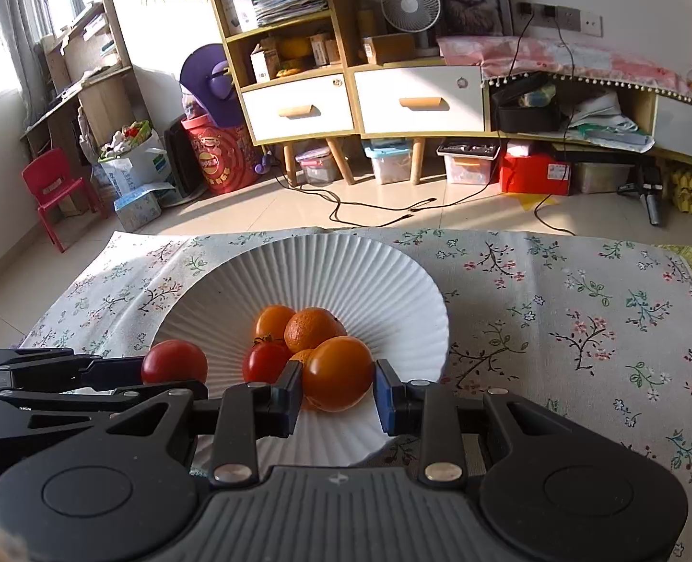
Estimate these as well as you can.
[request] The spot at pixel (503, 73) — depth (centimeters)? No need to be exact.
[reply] 75 cm.
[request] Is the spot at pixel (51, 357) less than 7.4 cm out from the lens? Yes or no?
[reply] No.
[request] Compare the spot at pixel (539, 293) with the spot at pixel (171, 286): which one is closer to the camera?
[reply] The spot at pixel (539, 293).
